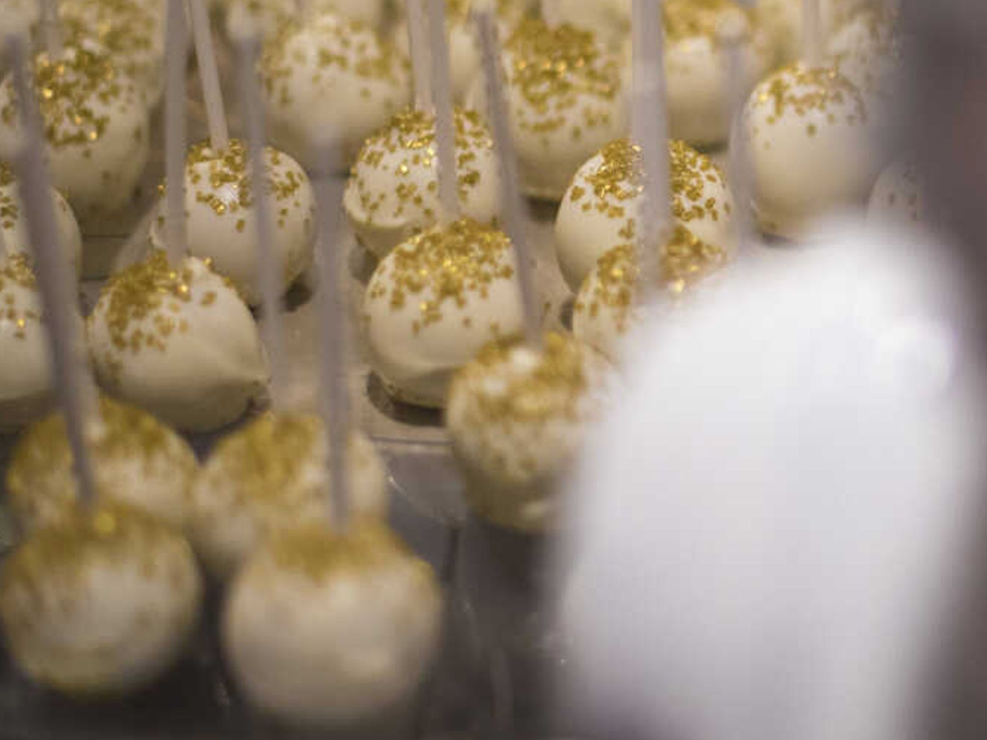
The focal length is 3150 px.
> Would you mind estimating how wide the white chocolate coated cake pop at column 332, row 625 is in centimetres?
Roughly 4.3 cm.
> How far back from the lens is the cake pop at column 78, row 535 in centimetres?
The depth is 64.2 cm.
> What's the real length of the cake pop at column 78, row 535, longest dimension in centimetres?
11.8 cm or so.
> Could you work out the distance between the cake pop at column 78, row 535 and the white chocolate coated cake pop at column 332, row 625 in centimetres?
Best guess: 5.9 cm.
